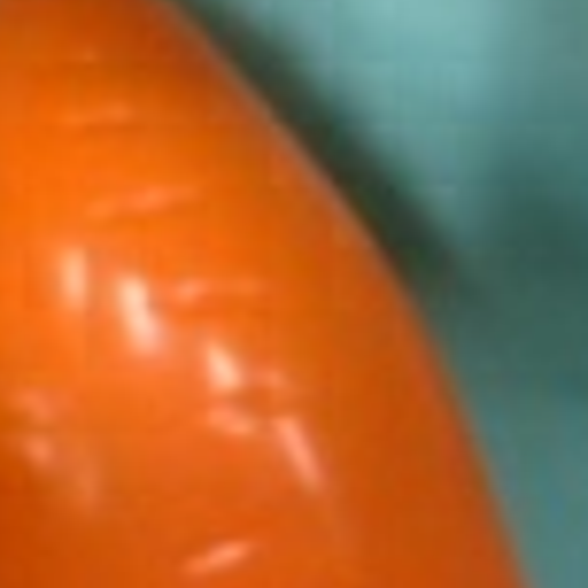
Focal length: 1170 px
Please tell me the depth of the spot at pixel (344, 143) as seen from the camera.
around 9.0 cm
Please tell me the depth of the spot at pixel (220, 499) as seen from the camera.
around 6.1 cm
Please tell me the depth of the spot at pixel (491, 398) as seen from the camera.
around 9.5 cm
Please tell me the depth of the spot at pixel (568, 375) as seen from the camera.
around 9.4 cm
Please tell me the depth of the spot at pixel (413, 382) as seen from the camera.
around 6.7 cm
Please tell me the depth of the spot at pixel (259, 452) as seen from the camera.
around 6.1 cm
